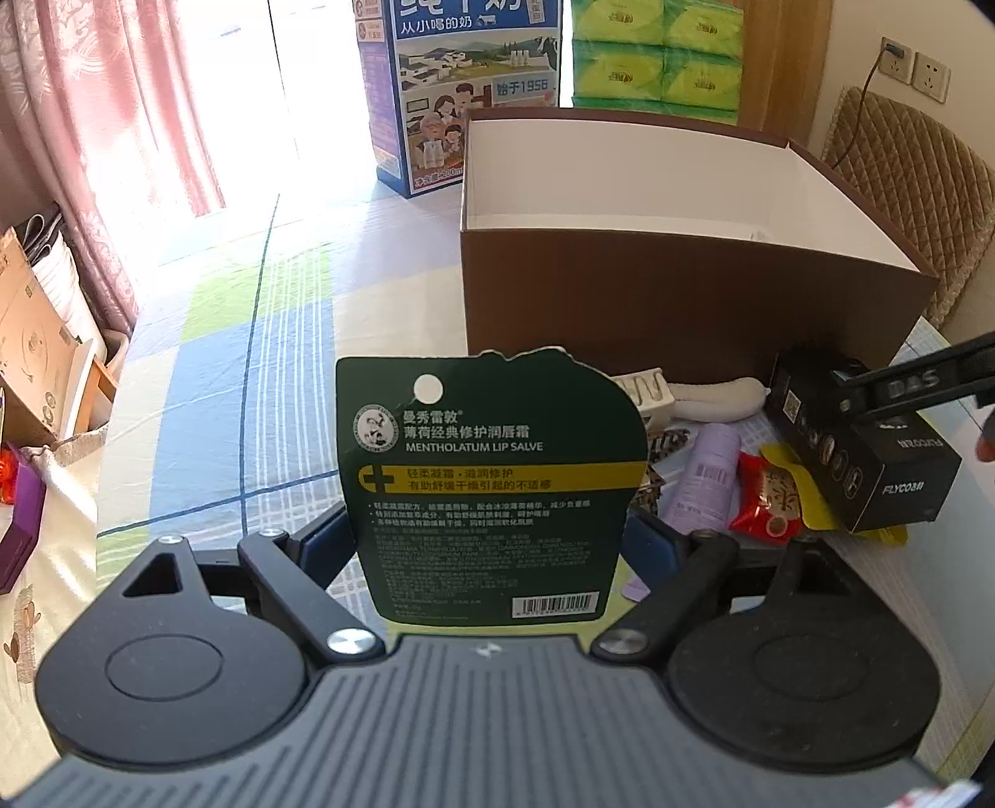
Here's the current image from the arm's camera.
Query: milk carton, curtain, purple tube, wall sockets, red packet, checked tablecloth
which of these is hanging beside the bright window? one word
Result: curtain
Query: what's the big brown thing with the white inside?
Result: an open empty-looking box
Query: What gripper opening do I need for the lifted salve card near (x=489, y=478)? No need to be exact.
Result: 0.08 metres.
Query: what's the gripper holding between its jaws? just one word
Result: card
